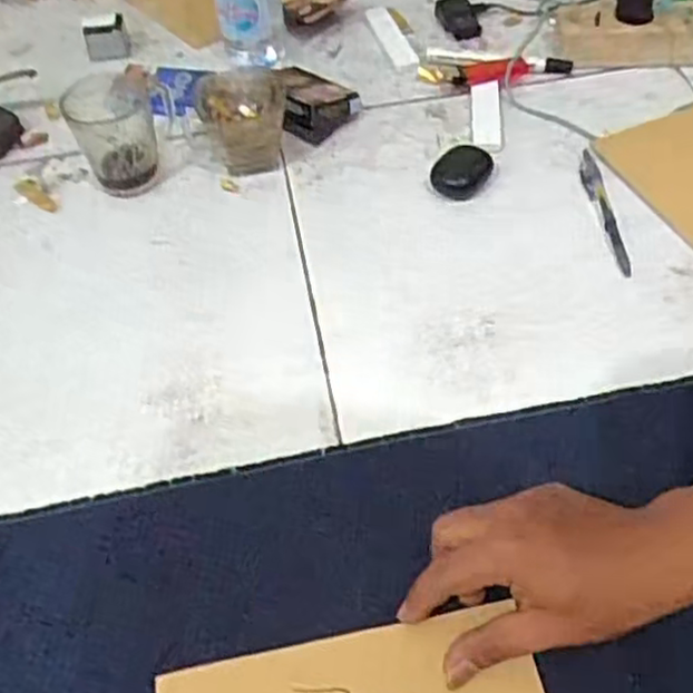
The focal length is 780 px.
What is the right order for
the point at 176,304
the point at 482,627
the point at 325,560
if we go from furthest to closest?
1. the point at 176,304
2. the point at 325,560
3. the point at 482,627

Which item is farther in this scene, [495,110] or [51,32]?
[51,32]

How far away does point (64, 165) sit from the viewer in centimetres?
73.7

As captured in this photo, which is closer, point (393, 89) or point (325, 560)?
point (325, 560)

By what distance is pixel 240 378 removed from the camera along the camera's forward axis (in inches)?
22.52

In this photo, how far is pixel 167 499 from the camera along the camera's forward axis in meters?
0.512

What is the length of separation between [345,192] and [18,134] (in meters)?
0.340

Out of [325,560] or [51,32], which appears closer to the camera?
[325,560]

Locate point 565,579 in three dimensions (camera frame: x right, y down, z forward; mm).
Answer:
(111, 118, 396)

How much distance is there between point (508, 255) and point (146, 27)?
0.535 m

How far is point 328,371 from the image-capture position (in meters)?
0.567

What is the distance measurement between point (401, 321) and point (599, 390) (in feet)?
0.504

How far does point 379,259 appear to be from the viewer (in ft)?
2.084

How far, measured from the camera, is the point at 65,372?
0.584m

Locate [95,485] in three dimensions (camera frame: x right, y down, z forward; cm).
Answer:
(-16.7, 9.2, 52.1)

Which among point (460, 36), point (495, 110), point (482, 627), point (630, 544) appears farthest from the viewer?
point (460, 36)

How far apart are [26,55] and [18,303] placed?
1.203ft

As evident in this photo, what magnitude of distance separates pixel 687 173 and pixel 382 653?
1.582 feet

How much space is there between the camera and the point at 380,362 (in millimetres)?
573

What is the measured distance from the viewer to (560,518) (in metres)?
0.408

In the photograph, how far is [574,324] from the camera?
580 millimetres

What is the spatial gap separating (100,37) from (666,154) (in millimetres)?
599

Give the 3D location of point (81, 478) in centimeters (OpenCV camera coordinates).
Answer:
(-17.7, 8.8, 52.5)
